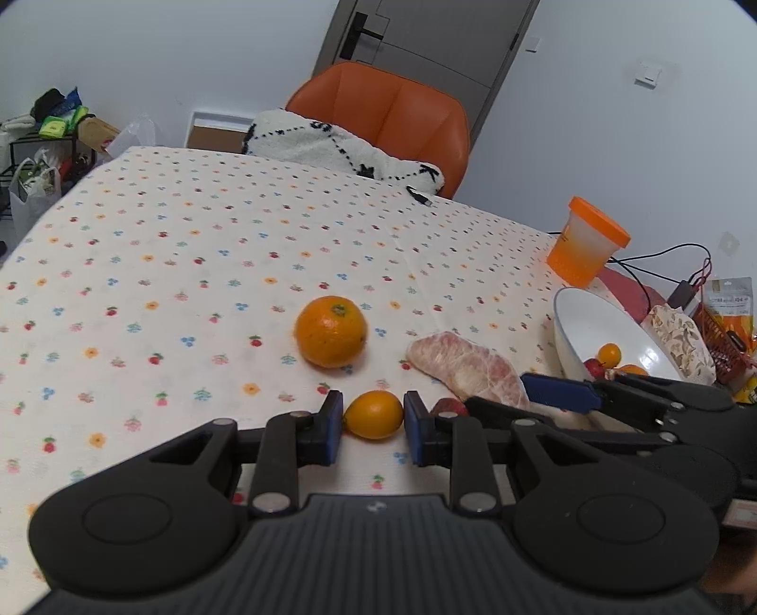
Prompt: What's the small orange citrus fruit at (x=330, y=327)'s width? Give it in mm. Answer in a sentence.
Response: Width-wise, the small orange citrus fruit at (x=330, y=327) comes in at 36 mm.

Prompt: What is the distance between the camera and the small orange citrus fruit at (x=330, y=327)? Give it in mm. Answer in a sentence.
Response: The small orange citrus fruit at (x=330, y=327) is at a depth of 172 mm.

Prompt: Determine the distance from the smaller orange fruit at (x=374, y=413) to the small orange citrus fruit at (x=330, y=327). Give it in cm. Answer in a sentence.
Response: The Euclidean distance from the smaller orange fruit at (x=374, y=413) to the small orange citrus fruit at (x=330, y=327) measures 4.7 cm.

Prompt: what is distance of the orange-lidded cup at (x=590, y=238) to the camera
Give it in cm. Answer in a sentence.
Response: In this image, the depth of the orange-lidded cup at (x=590, y=238) is roughly 39.2 cm.

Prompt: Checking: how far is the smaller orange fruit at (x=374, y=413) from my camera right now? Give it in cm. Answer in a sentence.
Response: The depth of the smaller orange fruit at (x=374, y=413) is 15.3 cm.

